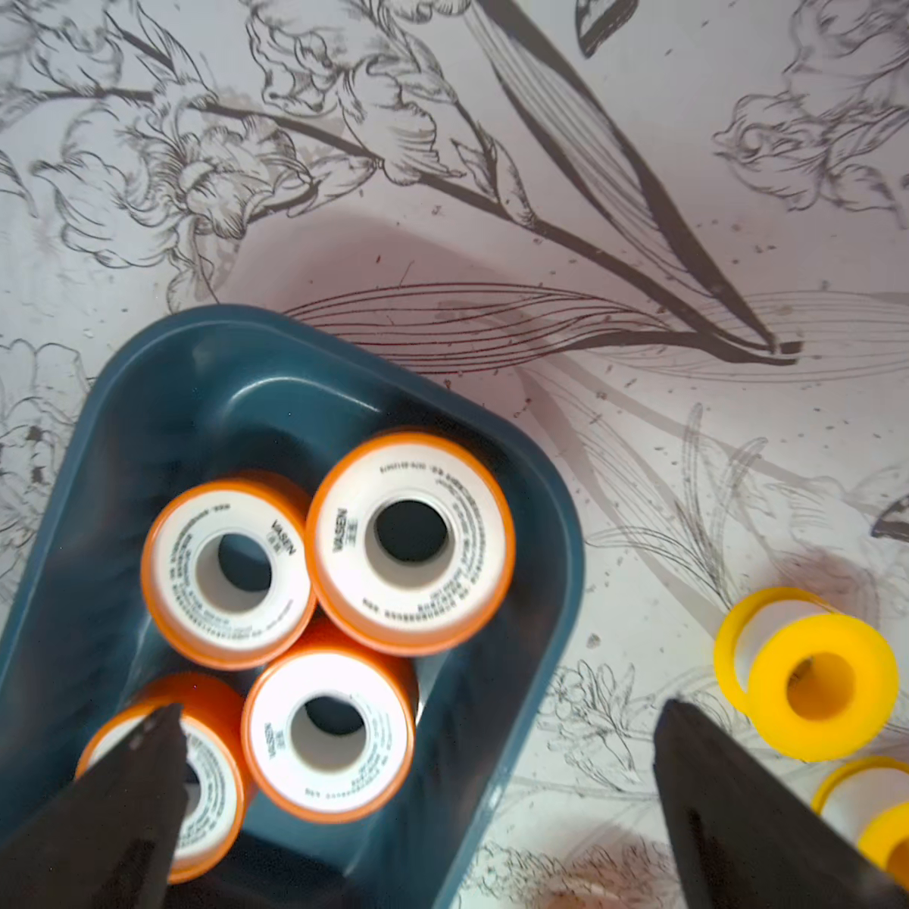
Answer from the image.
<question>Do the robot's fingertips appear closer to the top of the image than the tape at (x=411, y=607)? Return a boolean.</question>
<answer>False.</answer>
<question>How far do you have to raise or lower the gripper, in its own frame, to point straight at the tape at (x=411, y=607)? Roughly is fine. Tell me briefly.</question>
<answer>It's 4 centimeters down.</answer>
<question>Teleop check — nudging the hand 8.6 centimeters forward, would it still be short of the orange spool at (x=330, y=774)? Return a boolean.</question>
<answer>False</answer>
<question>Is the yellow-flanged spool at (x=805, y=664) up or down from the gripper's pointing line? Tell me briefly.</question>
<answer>You'd move down.</answer>
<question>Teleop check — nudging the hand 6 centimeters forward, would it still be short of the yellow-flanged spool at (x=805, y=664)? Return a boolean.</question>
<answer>True</answer>
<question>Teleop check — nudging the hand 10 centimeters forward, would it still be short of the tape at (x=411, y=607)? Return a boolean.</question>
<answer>False</answer>
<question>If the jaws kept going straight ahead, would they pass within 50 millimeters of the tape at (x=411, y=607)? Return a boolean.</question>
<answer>True</answer>
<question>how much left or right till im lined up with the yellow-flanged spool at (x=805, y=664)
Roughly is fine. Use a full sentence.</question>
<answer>Centering the tool tip on the yellow-flanged spool at (x=805, y=664) calls for a sideways translation of 16 centimeters right.</answer>
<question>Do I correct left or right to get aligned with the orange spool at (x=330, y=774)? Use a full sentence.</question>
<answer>In the photo, the orange spool at (x=330, y=774) is found to the left of the gripper.</answer>
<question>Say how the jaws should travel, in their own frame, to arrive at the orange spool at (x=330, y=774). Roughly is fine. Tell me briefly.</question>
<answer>It's 3 centimeters left, 10 centimeters down and 6 centimeters forward.</answer>
